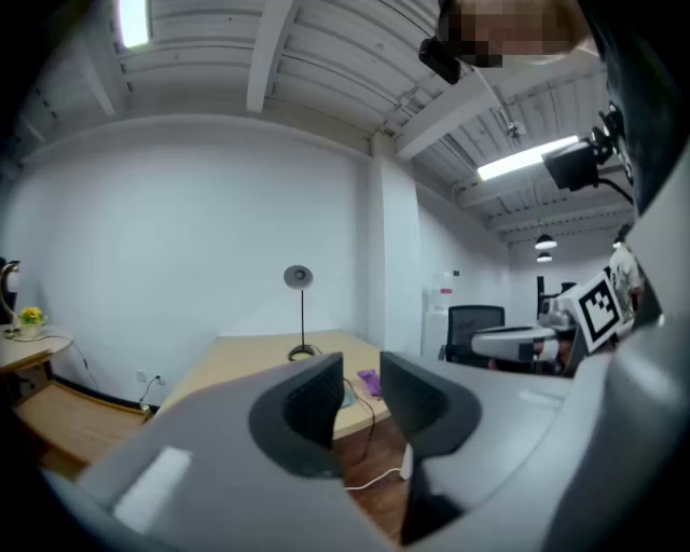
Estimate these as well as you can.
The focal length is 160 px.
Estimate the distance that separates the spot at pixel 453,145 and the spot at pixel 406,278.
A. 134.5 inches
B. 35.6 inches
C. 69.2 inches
C.
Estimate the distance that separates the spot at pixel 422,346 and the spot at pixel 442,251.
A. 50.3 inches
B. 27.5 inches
A.
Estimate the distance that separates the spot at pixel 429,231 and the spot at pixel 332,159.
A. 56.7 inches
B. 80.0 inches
A.
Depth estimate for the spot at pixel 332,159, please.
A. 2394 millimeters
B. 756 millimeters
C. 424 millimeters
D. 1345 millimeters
D.
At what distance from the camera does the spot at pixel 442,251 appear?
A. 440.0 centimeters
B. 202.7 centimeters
B.
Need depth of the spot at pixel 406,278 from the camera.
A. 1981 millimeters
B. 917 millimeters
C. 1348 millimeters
C.
